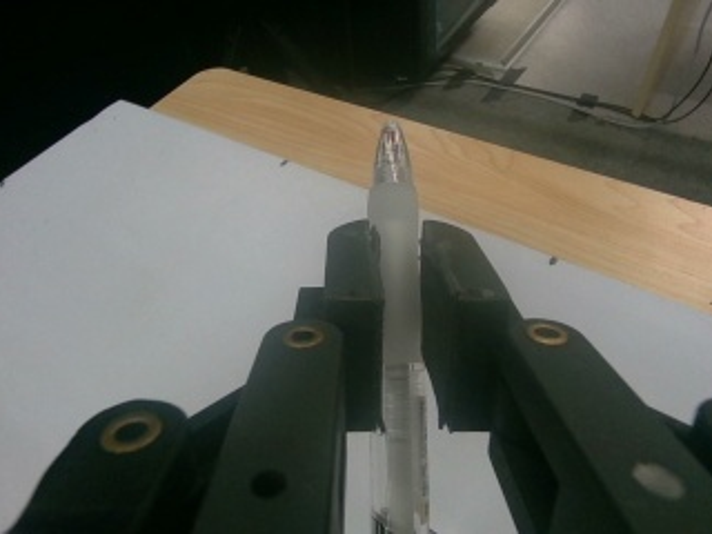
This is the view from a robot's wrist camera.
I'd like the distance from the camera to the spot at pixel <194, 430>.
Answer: 6.3 cm
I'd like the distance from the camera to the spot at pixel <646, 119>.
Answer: 133.7 cm
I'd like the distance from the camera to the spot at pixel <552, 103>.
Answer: 142.8 cm
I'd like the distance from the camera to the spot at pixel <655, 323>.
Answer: 24.4 cm
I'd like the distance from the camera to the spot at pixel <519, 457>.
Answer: 7.0 cm
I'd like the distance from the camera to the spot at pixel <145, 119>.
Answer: 42.1 cm
